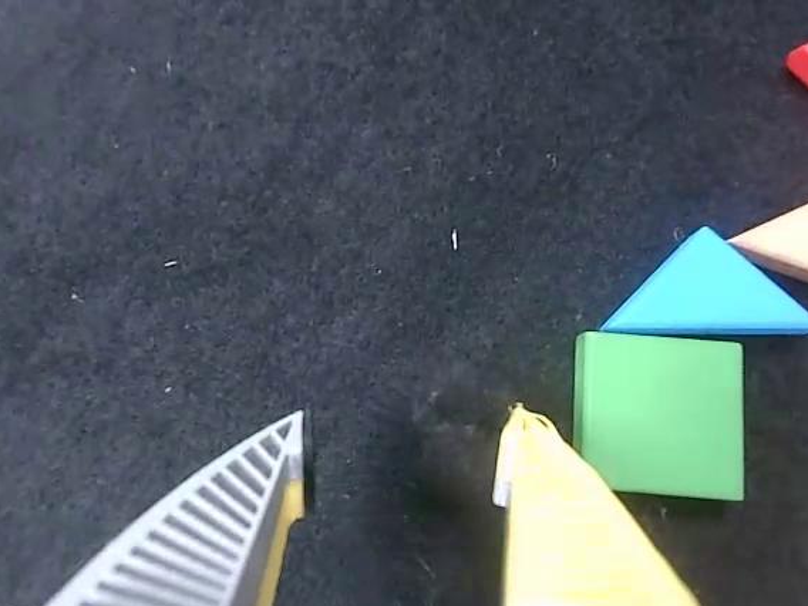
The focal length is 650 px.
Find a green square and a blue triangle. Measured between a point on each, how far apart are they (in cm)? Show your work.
Green square: at (657, 399), depth ≈ 14.6 cm
Blue triangle: at (707, 290), depth ≈ 14.9 cm
Difference in the image plane ≈ 2.8 cm
Depth difference = 14.9 - 14.6 = 0.3 cm
Straight-line distance = √(difference in the image plane² + depth difference²) = √(2.8² + 0.3²) = 2.8 cm
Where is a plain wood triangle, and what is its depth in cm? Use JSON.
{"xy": [777, 245], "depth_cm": 15.2}
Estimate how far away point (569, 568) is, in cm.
8.8
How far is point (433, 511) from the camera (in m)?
0.15
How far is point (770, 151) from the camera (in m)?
0.16
